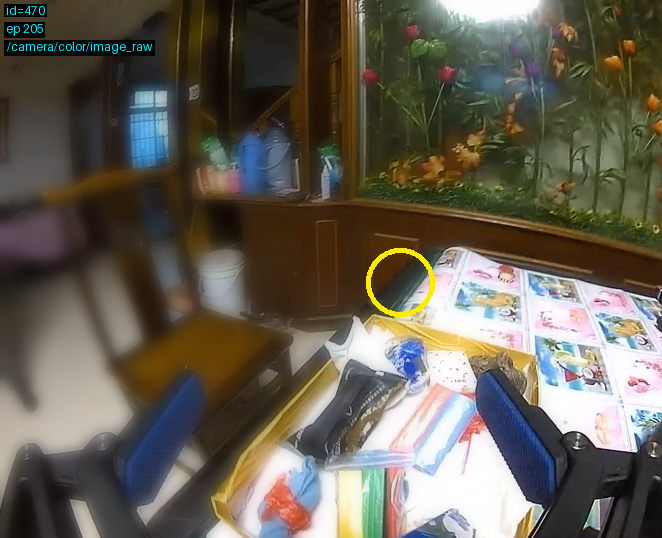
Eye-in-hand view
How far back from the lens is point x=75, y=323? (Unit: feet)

5.9ft

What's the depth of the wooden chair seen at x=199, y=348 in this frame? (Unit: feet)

2.8ft

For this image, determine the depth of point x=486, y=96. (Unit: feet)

3.8ft

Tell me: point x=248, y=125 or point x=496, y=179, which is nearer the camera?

Point x=496, y=179

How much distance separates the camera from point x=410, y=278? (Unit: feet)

2.0ft

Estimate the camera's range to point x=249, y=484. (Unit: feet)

0.7ft

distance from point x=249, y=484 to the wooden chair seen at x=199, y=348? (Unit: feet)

2.3ft

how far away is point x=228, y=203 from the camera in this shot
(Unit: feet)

6.5ft

